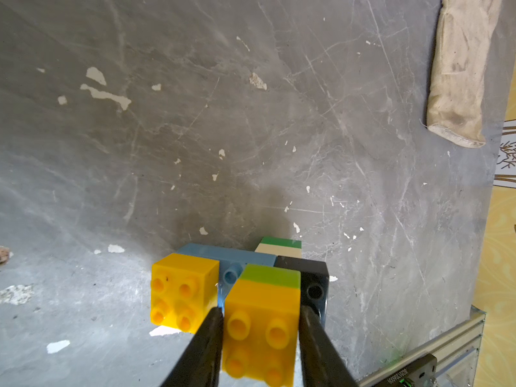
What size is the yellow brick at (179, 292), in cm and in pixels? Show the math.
True size ≈ 3.4 cm
Edge pixels: (151, 290), (217, 295)
Apparent size = sqrt((217 - 151)^2 + (295 - 290)^2) = 66 px
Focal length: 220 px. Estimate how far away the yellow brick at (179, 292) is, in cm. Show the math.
Distance = focal length * true size / apparent size = 220 * 3.4 / 66 = 11.3 cm
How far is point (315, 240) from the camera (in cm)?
21.6
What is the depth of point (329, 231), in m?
0.22
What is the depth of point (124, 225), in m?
0.14
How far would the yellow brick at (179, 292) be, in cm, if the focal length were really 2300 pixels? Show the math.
Distance = focal length * true size / apparent size = 2300 * 3.4 / 66 = 118.5 cm
